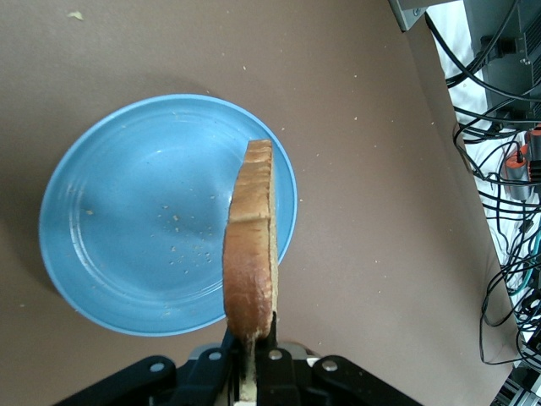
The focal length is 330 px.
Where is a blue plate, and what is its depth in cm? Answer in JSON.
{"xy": [127, 220], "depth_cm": 25.1}
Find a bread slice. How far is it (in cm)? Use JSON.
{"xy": [251, 255], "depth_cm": 11.4}
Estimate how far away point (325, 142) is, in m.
0.336
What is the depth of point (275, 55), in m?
0.277
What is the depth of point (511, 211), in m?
0.626
